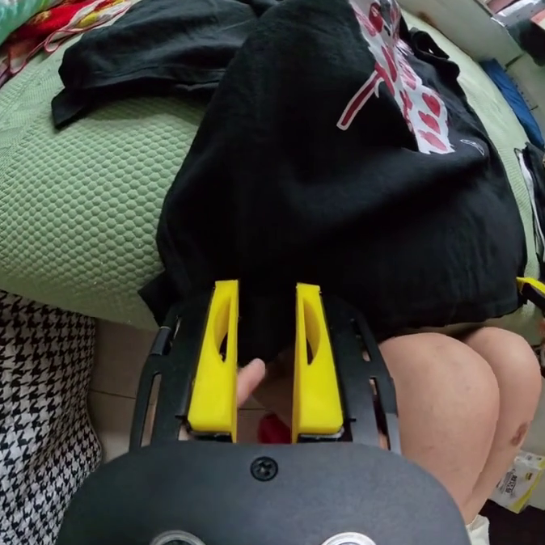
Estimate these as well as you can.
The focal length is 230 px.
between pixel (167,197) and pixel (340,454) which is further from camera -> Pixel (167,197)
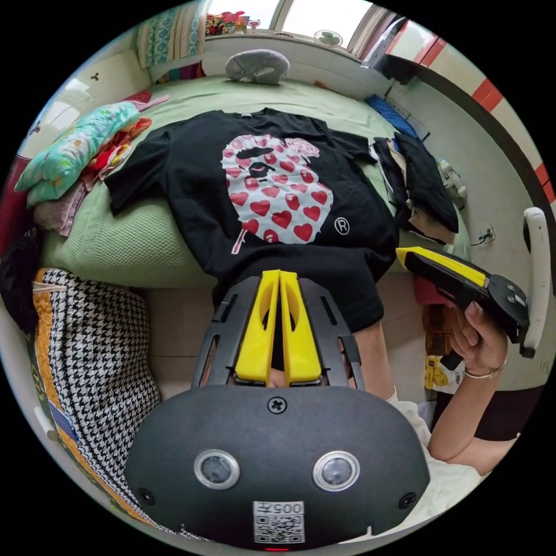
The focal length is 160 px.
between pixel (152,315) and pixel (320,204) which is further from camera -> Pixel (152,315)
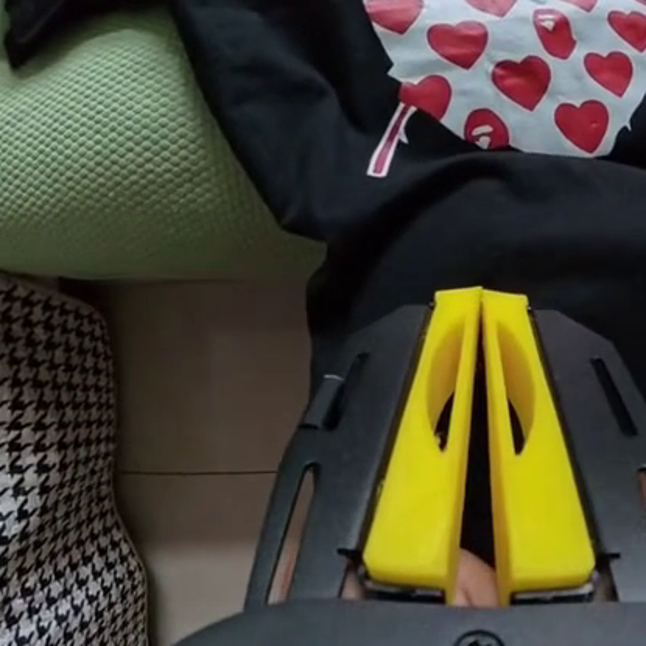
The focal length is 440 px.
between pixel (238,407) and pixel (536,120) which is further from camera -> Pixel (238,407)
